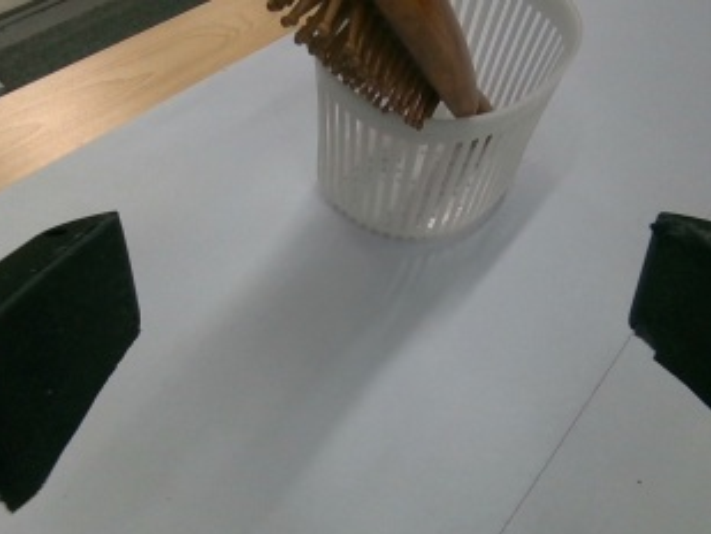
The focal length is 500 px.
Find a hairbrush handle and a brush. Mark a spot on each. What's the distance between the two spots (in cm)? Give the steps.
Hairbrush handle: pixel (445, 58), depth: about 16.2 cm
Brush: pixel (387, 42), depth: about 15.5 cm
Gap in the image plane: about 1.9 cm
Depth gap = 16.2 - 15.5 = 0.7 cm
Straight-line distance = sqrt(gap in the image plane^2 + depth gap^2) = sqrt(1.9^2 + 0.7^2) = 2.0 cm
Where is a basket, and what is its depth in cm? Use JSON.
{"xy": [415, 180], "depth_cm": 23.4}
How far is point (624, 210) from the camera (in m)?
0.301
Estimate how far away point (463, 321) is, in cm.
25.3
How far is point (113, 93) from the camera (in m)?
0.344
